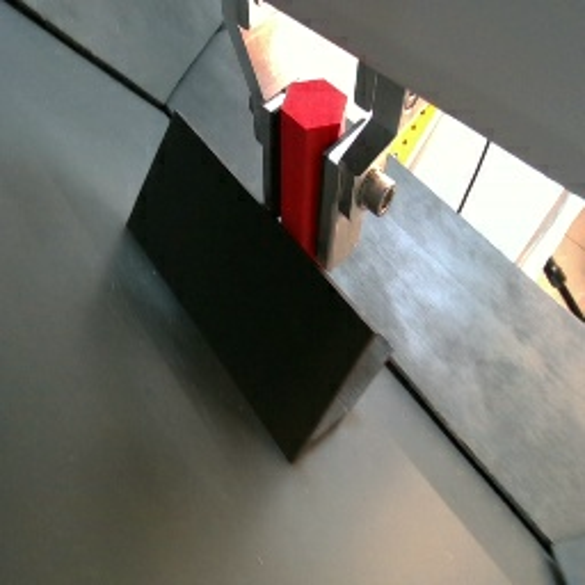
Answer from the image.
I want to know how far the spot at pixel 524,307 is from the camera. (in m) I'd say 0.389 metres.
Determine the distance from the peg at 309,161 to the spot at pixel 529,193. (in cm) The distance is about 47.9 centimetres.
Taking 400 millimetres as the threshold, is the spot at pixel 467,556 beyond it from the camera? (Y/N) N
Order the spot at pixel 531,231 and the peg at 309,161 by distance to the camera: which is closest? Should be the peg at 309,161.
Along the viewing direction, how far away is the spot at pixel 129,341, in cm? Estimated at 11.9 centimetres.
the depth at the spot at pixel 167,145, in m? 0.166 metres from the camera.
